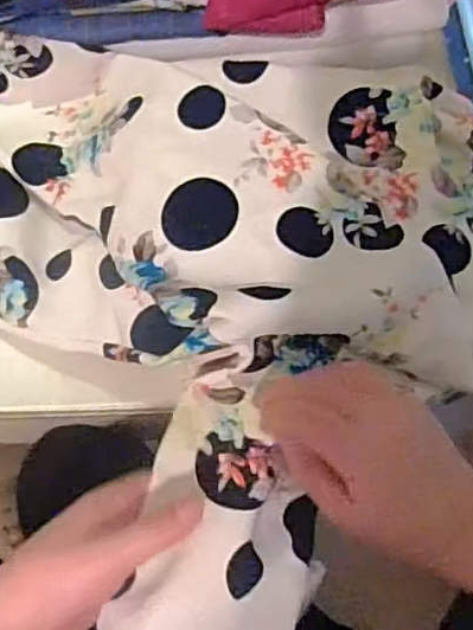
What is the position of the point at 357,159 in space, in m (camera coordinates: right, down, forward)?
(0.079, -0.105, 0.493)

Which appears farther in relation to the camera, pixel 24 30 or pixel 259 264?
pixel 24 30

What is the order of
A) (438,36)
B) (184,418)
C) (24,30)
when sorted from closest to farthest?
(184,418) < (24,30) < (438,36)

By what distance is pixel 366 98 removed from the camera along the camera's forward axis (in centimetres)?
49.4

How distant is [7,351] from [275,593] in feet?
0.944

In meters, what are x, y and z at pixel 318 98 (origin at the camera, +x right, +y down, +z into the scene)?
(0.054, -0.147, 0.499)

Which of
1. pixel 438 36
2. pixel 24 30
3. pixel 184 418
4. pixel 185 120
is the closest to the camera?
pixel 184 418

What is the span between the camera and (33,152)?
562 mm

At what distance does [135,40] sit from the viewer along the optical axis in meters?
0.578

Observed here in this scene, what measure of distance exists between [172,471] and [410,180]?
0.247m

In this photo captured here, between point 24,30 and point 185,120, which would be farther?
point 24,30

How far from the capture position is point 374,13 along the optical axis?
2.041ft

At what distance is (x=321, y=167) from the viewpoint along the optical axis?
0.478 meters

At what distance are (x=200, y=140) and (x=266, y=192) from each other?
61mm

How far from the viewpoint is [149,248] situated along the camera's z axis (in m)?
0.476

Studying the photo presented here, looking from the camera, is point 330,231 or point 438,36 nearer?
point 330,231

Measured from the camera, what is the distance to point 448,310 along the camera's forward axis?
476 millimetres

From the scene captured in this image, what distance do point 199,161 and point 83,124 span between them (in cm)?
14.2

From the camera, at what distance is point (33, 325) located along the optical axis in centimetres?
53.2

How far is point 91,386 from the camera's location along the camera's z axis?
1.853ft

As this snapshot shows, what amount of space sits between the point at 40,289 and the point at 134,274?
0.365 ft

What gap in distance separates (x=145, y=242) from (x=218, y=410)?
0.125 metres

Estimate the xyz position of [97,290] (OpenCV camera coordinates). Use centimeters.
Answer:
(-10.4, -1.8, 52.2)
